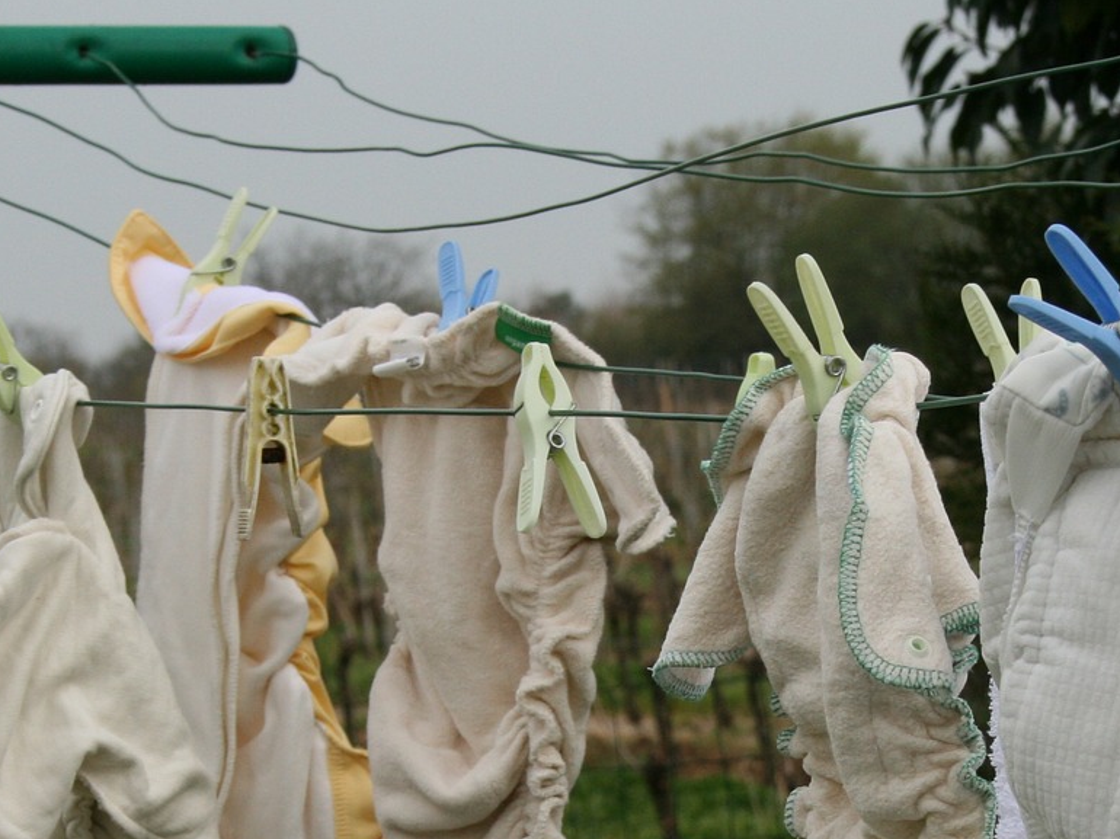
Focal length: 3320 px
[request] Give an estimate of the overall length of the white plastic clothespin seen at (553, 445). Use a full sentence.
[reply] At its longest, the white plastic clothespin seen at (553, 445) measures roughly 0.08 meters.
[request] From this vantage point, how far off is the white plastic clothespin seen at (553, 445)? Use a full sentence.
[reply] The distance between the lens and the white plastic clothespin seen at (553, 445) is 1.31 meters.
